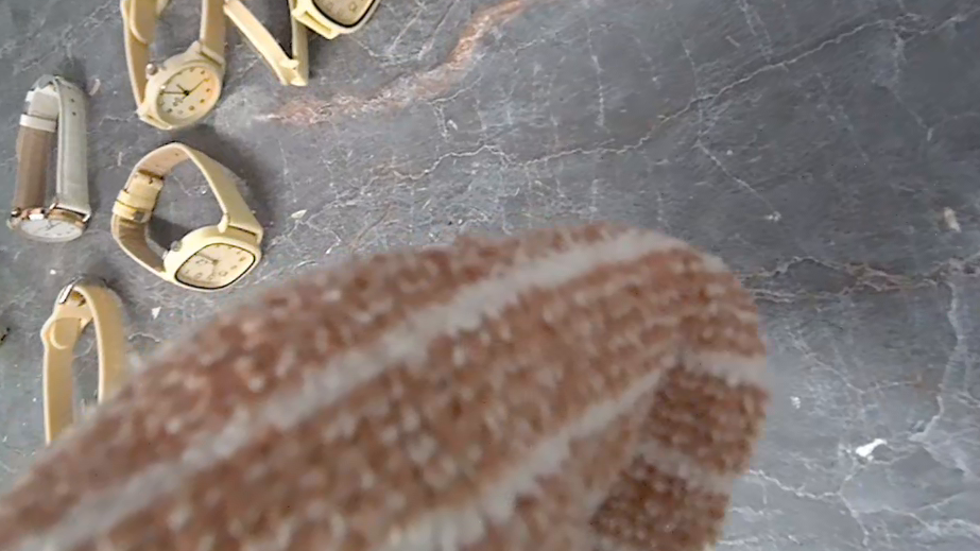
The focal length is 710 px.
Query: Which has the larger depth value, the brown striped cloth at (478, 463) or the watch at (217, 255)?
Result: watch
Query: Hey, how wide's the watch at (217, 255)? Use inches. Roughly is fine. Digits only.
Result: 2
